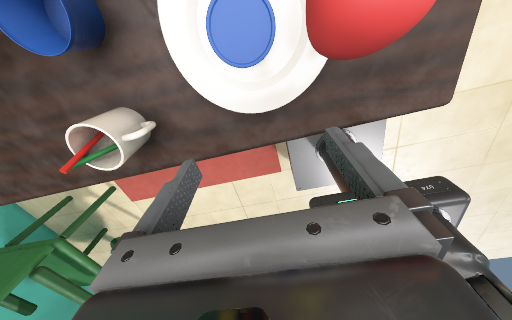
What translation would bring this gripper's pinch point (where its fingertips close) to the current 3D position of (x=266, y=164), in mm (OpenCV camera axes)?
(74, 38, 1160)

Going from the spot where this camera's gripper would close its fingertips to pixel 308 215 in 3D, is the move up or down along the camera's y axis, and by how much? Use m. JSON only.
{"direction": "down", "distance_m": 0.025}

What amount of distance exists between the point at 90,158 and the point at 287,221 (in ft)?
1.238

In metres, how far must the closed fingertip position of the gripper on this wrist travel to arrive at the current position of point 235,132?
0.231

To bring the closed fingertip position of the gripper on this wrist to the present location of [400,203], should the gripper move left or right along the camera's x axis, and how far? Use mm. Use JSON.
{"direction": "right", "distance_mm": 45}

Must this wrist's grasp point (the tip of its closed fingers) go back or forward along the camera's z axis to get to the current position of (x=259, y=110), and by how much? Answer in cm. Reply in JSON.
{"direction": "forward", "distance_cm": 17.7}

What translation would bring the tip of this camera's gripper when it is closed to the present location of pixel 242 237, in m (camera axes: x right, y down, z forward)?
(-0.007, 0.032, -0.091)

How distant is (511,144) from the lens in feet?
3.966

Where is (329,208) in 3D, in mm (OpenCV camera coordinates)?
(26, 17, 64)

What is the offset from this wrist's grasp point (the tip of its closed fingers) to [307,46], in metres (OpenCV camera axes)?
(0.077, -0.170, 0.125)

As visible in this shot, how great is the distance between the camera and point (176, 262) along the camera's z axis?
6.2 centimetres

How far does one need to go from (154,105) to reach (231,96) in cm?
15.4

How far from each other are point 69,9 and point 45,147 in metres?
0.341

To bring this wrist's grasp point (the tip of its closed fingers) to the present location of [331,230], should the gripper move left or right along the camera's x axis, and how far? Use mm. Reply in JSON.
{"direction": "right", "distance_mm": 22}

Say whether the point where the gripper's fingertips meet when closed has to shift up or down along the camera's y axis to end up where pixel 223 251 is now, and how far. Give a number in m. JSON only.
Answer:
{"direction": "down", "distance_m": 0.036}

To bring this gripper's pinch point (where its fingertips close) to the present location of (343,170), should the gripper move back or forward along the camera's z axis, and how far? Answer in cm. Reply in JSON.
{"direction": "back", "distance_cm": 4.0}

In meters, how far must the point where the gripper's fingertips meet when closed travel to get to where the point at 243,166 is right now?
1.178

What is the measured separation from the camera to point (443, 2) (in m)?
0.260

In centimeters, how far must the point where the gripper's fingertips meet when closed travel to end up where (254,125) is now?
22.1

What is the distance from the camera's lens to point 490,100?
1.060 m
